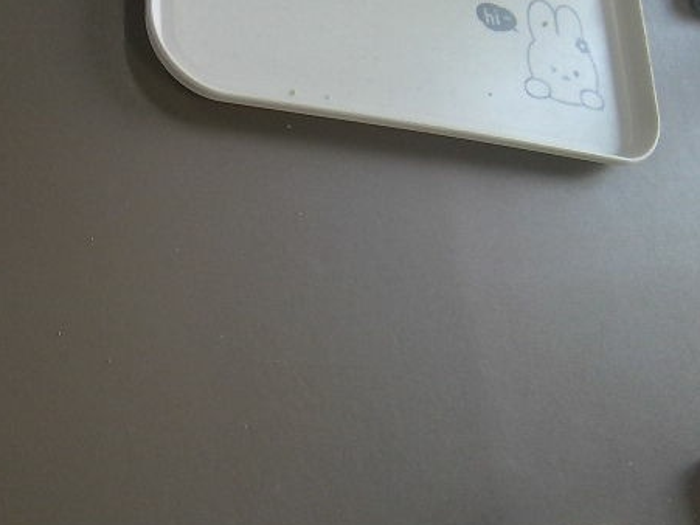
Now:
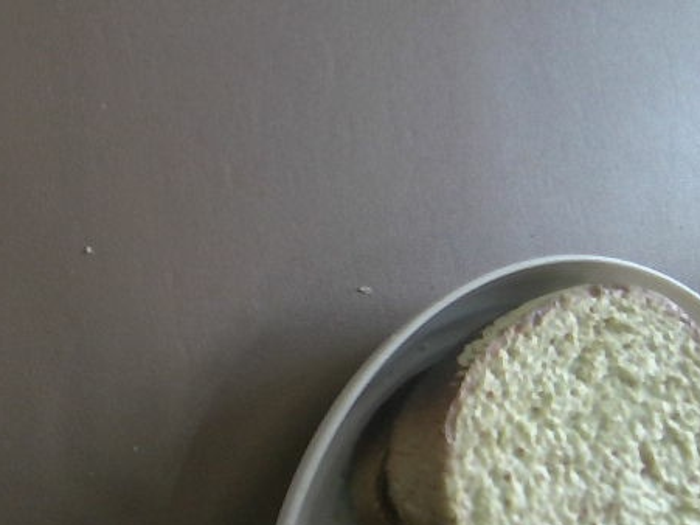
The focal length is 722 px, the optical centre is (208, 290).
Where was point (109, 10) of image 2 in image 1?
[272, 424]
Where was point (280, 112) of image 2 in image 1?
[374, 460]
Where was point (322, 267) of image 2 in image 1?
out of view
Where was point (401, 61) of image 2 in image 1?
[439, 403]
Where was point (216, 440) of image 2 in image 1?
out of view
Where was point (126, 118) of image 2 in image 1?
[290, 491]
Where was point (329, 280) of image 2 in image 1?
out of view
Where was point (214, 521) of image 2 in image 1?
out of view
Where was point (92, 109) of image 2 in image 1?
[271, 490]
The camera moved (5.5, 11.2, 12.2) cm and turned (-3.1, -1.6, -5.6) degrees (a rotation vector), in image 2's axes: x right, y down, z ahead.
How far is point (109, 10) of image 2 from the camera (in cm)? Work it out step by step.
In image 1: (272, 424)
Lens distortion: small
Without the rotation = (272, 424) rotated by (3.1, 1.6, 5.6) degrees = (280, 391)
Disparity in y = 391 - 10 = 381 px
Pixels from centre = 391 - 290 = 101 px
Depth = (focal length · move down - pixels from centre · move ahead) / disparity = (722 · 11.2 - 101 · 12.2) / 381 = (8086.4 - 1232.2) / 381 = 6854.2 / 381 = 18.0 cm
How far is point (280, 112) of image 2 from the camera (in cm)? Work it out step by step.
In image 1: (374, 460)
Lens distortion: small
Without the rotation = (374, 460) rotated by (3.1, 1.6, 5.6) degrees = (378, 436)
Disparity in y = 436 - 112 = 324 px
Pixels from centre = 436 - 290 = 146 px
Depth = (focal length · move down - pixels from centre · move ahead) / disparity = (722 · 11.2 - 146 · 12.2) / 324 = (8086.4 - 1781.2) / 324 = 6305.2 / 324 = 19.5 cm
